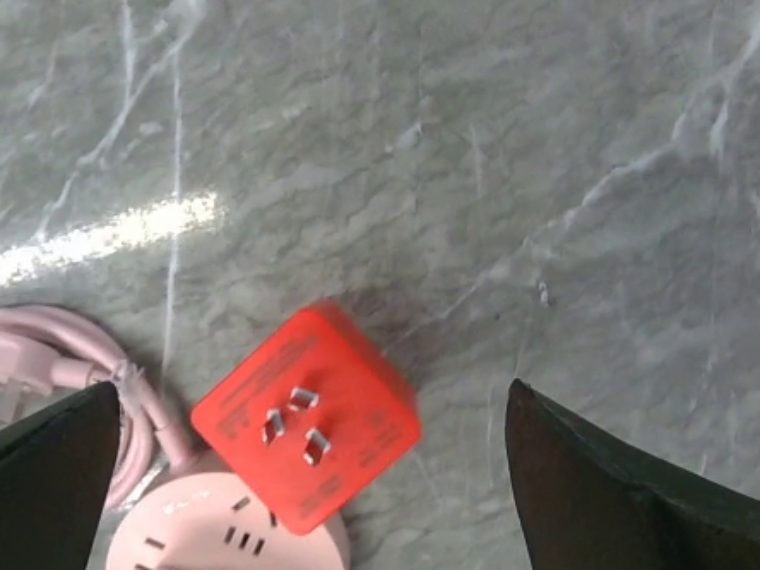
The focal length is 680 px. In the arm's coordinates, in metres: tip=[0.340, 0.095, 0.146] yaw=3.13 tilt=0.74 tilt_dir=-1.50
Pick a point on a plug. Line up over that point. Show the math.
Plug: pixel (312, 416)
Going straight down, the gripper lands at: (335, 342)
Error right in the picture ≈ -0.008 m
Error up in the picture ≈ -0.026 m
Picture right, in the arm's axes = (cos(yaw), sin(yaw)) = (cos(3.13), sin(3.13)) = (-1.000, 0.012)
Picture up, in the arm's axes = (-sin(yaw), cos(yaw)) = (-0.012, -1.000)
Move = error right · picture right + error up · picture up = -0.008 · (-1.000, 0.012) + (-0.026) · (-0.012, -1.000) = (0.008, 0.026) m
New position = tip + move = (0.340, 0.095) + (0.008, 0.026) = (0.348, 0.121) m
Length of the move = √(0.008² + 0.026²) = 0.027 m
Lined up already (within 0.02 m)? 0.027 ≥ 0.02, so no
